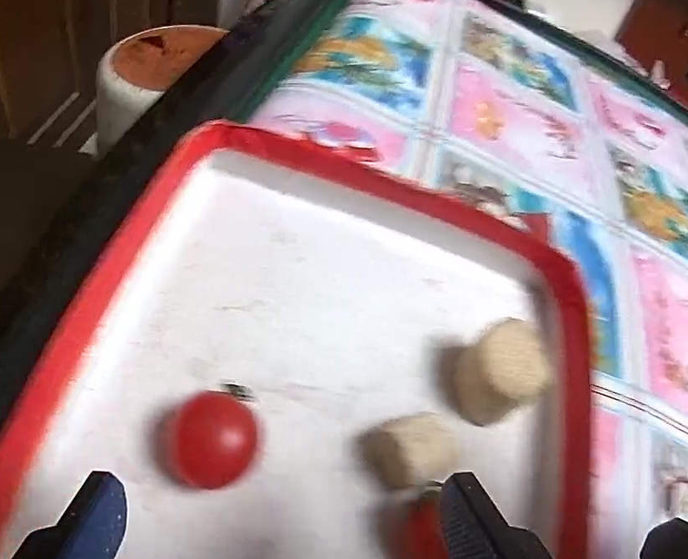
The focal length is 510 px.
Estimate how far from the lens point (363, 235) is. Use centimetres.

24.8 cm.

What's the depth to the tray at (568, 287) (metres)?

0.242 m.

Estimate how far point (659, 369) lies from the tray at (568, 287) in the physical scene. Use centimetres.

8.9 cm.

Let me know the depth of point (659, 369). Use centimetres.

25.9 cm.

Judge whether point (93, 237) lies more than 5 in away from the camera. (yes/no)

Yes.

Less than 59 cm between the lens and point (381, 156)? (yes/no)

Yes.

